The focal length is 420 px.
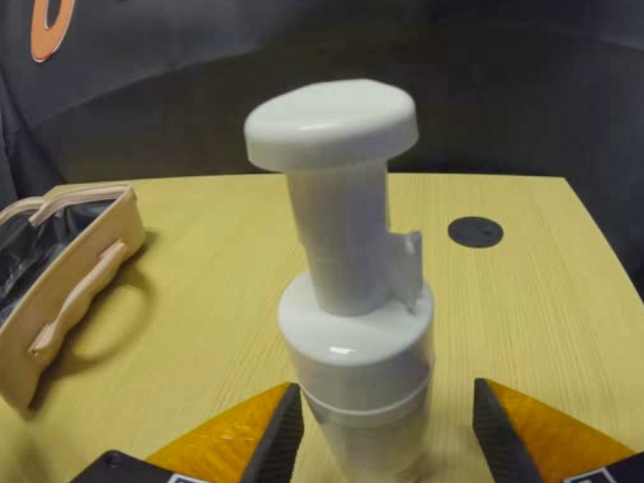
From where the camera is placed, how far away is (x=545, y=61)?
17.14 inches

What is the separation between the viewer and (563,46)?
1.359ft

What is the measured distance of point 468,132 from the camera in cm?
53.3

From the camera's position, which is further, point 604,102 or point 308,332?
point 604,102

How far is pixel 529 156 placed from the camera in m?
0.525

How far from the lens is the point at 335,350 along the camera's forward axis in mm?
105

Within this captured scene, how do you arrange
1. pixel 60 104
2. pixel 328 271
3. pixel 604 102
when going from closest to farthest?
pixel 328 271 < pixel 604 102 < pixel 60 104

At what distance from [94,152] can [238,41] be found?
0.380 metres

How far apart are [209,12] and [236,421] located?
0.604 meters

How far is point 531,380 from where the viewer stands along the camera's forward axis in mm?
243

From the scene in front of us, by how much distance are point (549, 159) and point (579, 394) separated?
0.416 m

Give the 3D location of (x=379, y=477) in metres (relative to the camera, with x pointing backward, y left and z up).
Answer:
(-0.166, -0.023, -0.126)

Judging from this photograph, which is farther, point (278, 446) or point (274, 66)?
point (274, 66)

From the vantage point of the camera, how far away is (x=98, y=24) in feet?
1.742

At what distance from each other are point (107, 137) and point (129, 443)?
62.0cm

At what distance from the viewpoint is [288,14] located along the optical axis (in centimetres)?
48.4

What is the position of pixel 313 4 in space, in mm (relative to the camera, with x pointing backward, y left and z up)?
(-468, 23, 352)
